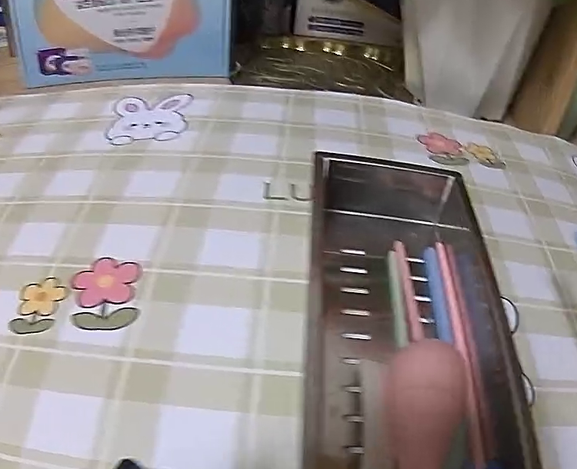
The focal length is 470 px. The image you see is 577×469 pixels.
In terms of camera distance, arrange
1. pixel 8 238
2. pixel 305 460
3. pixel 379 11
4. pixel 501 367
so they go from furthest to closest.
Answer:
pixel 379 11
pixel 8 238
pixel 501 367
pixel 305 460

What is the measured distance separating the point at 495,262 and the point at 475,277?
0.07 m

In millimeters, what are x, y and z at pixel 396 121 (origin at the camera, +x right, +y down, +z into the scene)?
(99, -108, 430)

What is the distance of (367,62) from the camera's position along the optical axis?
24.11 inches

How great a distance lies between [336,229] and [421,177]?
0.06m

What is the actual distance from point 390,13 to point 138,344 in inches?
24.24

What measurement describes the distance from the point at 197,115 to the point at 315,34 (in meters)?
0.35

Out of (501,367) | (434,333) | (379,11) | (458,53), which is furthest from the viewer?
(379,11)

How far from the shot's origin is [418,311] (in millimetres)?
254

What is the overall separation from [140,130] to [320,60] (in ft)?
1.01

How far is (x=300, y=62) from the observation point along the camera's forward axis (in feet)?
1.95

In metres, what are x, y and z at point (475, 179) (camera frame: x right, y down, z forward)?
(0.153, -0.050, 0.370)

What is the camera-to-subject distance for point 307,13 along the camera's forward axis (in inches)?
25.84

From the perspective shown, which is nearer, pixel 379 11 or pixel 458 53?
pixel 458 53

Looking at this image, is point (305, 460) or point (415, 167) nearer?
point (305, 460)

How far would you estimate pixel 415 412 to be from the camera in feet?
0.61

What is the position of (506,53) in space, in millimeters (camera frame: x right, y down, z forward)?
(215, -196, 425)

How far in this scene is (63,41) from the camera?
50.0cm

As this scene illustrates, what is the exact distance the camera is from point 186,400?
0.20 metres

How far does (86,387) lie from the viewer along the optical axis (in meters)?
0.21

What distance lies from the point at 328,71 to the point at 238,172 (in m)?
0.29

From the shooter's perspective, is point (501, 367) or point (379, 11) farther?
point (379, 11)

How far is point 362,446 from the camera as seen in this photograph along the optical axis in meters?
0.19
